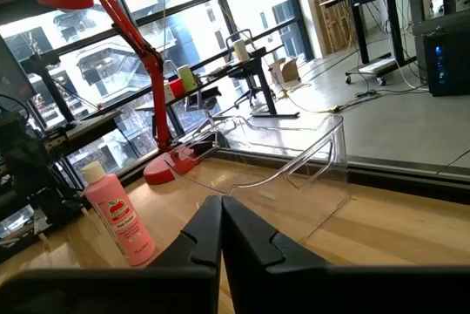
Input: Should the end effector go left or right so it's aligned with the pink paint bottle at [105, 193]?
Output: Left.
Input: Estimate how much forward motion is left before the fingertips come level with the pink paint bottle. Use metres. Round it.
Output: 0.24 meters.
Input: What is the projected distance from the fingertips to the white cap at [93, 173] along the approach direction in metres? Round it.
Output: 0.26 meters.
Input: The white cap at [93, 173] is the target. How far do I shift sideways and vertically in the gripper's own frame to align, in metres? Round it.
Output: Left 0.15 meters, down 0.10 meters.
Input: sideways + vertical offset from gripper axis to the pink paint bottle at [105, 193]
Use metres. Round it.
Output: Left 0.13 meters, down 0.12 meters.
